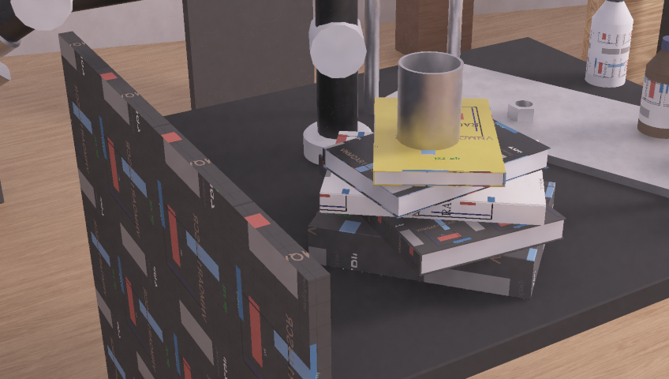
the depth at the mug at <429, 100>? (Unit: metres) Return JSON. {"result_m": 0.983}
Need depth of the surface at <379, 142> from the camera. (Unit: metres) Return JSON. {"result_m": 1.027}
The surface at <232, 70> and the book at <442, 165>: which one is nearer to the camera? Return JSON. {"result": "book at <442, 165>"}
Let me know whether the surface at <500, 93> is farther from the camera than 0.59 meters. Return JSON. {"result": true}
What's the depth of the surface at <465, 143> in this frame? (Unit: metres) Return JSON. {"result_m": 1.023}
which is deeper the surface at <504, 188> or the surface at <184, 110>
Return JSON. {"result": "surface at <184, 110>"}
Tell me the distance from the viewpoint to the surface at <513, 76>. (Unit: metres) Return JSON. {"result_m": 1.530}
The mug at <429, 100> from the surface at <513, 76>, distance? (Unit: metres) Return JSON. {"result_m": 0.584}
